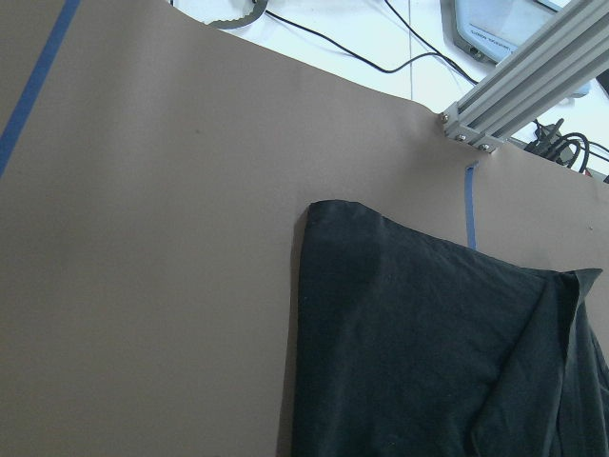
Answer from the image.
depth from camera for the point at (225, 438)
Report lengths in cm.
Around 28.6 centimetres.
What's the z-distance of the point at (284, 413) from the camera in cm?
Around 30.7 centimetres.
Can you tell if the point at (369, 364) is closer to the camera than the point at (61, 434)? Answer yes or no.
No.
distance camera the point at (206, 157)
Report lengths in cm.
Around 35.6 centimetres.
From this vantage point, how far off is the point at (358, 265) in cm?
Around 36.9 centimetres.
